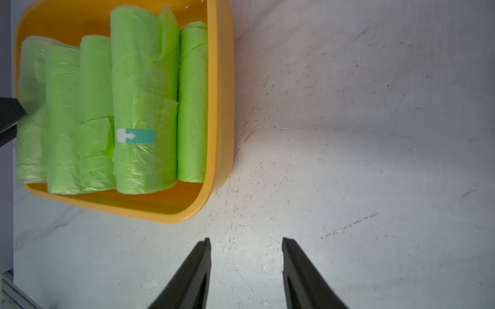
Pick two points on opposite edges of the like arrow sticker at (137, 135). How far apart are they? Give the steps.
Real size ≈ 2.9 cm
Edges: (116, 135), (155, 136)
Apparent size = √((155 - 116)² + (136 - 135)²) = 39 px
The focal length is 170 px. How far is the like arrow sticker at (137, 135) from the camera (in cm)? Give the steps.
Distance = focal length · real size / apparent size = 170 · 2.9 / 39 = 12.6 cm
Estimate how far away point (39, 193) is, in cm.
23.6
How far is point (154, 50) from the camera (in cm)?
13.4
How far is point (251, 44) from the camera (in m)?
0.197
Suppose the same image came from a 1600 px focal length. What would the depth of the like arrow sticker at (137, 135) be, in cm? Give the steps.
Distance = focal length · real size / apparent size = 1600 · 2.9 / 39 = 119.0 cm
